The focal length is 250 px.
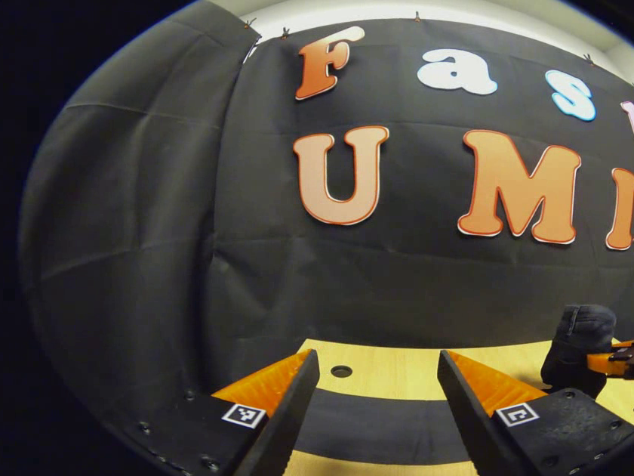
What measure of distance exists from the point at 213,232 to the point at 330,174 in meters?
0.44

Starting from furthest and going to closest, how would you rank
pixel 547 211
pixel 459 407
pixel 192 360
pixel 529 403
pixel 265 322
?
pixel 265 322 > pixel 192 360 > pixel 547 211 > pixel 459 407 > pixel 529 403

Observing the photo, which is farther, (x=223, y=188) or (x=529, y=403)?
(x=223, y=188)

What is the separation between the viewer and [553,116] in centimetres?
35.0

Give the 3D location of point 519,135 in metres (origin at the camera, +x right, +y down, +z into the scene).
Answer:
(0.511, -0.335, 0.421)

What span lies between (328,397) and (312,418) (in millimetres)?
82

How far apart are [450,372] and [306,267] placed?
687 mm

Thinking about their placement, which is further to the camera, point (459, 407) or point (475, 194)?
point (475, 194)

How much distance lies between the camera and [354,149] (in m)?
0.64

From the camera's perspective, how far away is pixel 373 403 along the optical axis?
38.7cm

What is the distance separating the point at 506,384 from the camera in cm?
6.6

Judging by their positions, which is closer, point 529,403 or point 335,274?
point 529,403

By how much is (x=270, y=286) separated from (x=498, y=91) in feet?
3.31

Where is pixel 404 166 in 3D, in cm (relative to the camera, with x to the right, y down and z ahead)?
(22.0, -21.9, 58.3)

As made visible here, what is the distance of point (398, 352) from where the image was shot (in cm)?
59.2

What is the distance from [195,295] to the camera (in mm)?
683

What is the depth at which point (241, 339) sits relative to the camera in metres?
0.78

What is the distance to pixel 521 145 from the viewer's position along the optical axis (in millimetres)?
422

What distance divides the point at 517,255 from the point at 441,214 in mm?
248

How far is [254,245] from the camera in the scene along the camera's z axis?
777 mm

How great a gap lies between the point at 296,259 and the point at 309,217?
160mm

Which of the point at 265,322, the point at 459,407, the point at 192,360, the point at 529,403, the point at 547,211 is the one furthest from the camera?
the point at 265,322

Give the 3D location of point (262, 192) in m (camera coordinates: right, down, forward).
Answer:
(-0.181, -0.165, 0.756)
